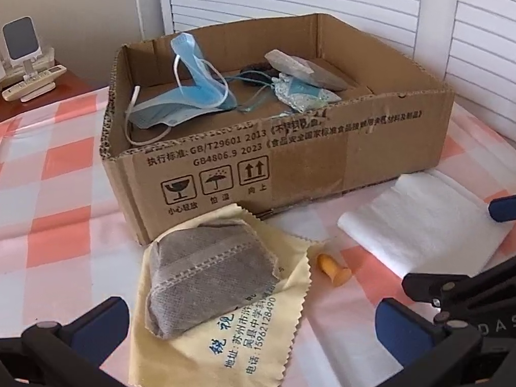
Which object, the yellow cleaning cloth at (232, 359) or the cardboard box at (257, 159), has more distance to the camera? The cardboard box.
farther from camera: the grey face mask at (206, 269) or the blue surgical mask at (175, 106)? The blue surgical mask.
the grey face mask at (206, 269) broader than 100 mm
(yes/no) No.
From the grey face mask at (206, 269), how far is the cardboard box at (257, 159)? Around 76 mm.
